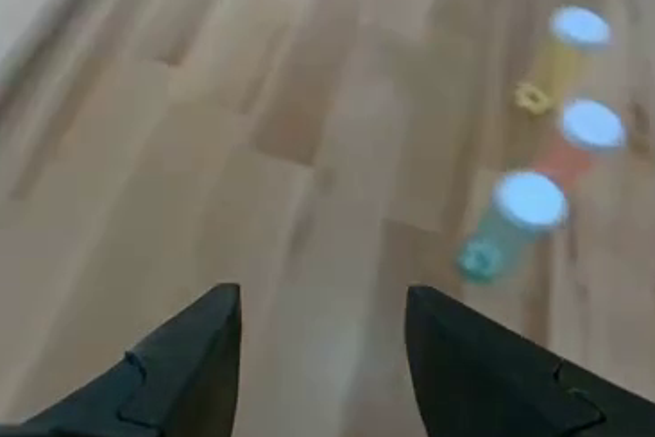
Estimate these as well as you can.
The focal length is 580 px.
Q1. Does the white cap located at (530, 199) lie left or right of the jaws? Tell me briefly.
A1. Right, no doubt.

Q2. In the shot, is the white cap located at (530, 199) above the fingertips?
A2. Yes.

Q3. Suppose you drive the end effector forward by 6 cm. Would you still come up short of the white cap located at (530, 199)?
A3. yes

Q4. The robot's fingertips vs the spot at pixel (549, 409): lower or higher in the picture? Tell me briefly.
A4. In the picture, the robot's fingertips appear higher than the spot at pixel (549, 409).

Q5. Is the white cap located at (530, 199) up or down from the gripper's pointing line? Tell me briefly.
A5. Move down.

